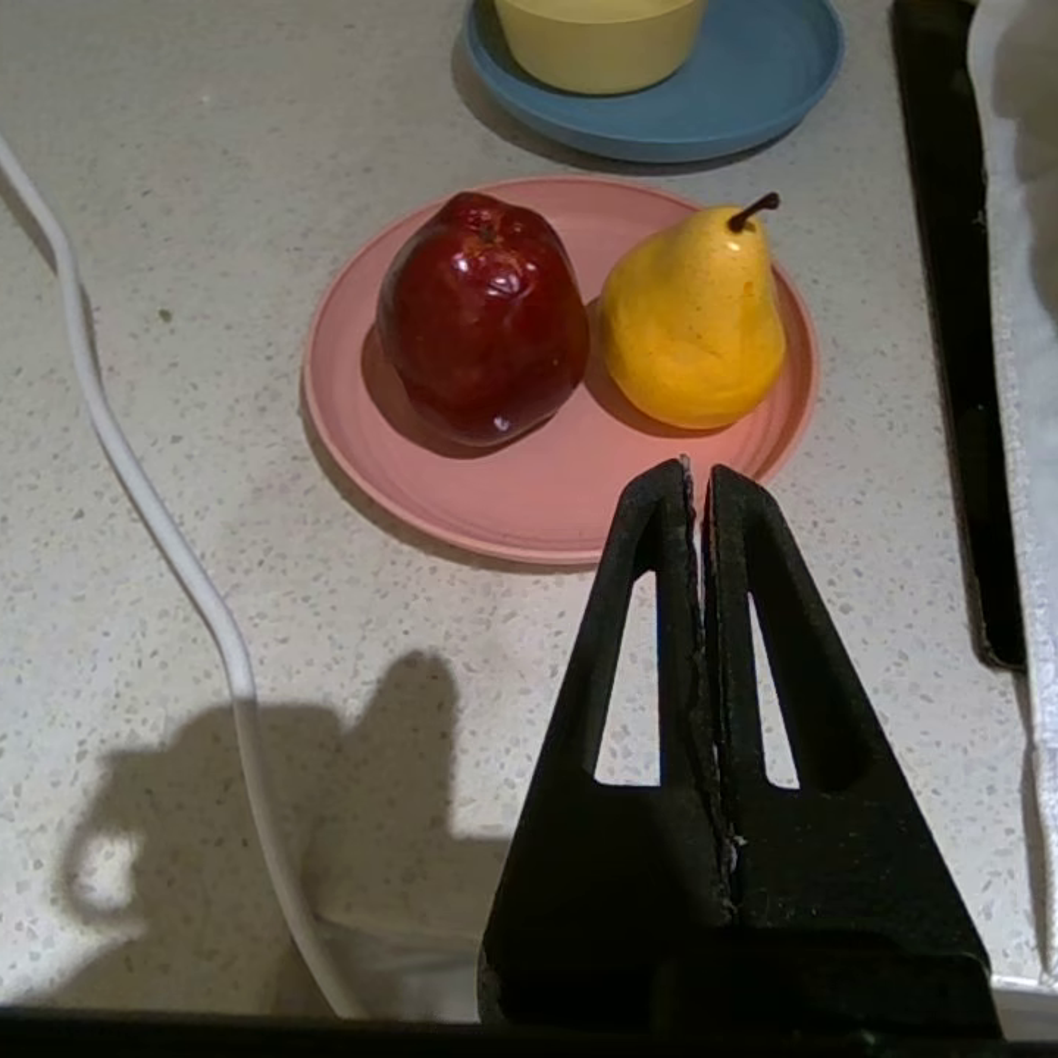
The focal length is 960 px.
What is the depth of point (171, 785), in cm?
28.9
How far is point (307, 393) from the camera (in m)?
0.35
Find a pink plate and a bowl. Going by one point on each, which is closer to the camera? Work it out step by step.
Pink plate: pixel (515, 501), depth: about 34.5 cm
Bowl: pixel (600, 46), depth: about 45.3 cm
Comparison: 34.5 < 45.3
Answer: pink plate
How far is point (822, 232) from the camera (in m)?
0.43
